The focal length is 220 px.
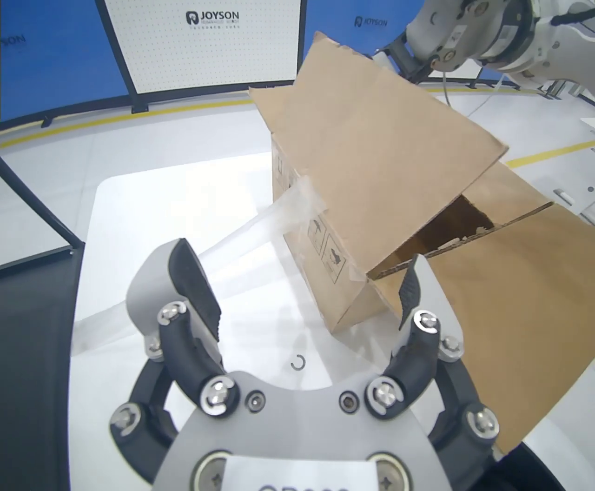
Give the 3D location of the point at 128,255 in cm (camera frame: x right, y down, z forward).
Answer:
(-28.1, 1.6, 34.7)

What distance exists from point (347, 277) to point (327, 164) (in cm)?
11.1

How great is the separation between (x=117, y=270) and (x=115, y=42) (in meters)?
2.192

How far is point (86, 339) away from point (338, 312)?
32.5 centimetres

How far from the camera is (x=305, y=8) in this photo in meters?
1.759

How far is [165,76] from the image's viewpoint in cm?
175.0

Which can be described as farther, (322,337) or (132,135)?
(132,135)

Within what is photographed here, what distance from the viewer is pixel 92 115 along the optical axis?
1.720 metres

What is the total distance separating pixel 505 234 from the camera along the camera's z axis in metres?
0.214

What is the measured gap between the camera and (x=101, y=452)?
0.206 m

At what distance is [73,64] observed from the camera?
4.742 ft

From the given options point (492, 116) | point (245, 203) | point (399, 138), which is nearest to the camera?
point (399, 138)

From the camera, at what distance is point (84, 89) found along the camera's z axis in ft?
5.218

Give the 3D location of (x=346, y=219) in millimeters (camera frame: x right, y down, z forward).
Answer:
(38, -23, 195)

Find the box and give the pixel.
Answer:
(386,176)

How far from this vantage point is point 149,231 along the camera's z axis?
14.90 inches

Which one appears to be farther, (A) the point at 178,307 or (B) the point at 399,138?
(B) the point at 399,138

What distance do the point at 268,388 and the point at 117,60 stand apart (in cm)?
250.9
